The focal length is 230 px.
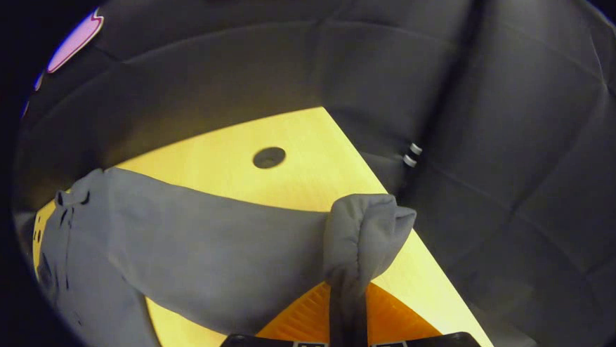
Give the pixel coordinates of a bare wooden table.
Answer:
(310, 173)

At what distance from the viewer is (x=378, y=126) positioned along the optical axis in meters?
0.50

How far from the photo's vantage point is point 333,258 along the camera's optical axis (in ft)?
0.47

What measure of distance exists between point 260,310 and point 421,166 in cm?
52.9

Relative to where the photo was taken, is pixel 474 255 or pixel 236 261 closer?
pixel 236 261

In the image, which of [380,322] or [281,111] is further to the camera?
[281,111]

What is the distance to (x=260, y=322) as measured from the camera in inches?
6.25

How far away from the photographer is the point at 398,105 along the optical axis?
0.46 m

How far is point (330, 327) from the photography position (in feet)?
0.26

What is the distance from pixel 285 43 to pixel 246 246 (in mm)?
339

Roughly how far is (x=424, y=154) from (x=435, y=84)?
20.4cm

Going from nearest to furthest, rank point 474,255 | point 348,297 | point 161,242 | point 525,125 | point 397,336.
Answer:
point 397,336, point 348,297, point 161,242, point 525,125, point 474,255

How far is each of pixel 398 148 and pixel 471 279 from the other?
19.18 inches

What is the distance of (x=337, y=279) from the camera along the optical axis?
0.432ft

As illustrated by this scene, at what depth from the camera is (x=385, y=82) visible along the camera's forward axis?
413 mm

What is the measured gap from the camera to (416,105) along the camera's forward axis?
0.47 m

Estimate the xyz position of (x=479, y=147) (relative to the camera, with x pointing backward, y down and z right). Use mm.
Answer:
(-366, -69, 350)

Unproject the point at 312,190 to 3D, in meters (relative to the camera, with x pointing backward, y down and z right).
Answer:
(-0.282, 0.023, 0.006)
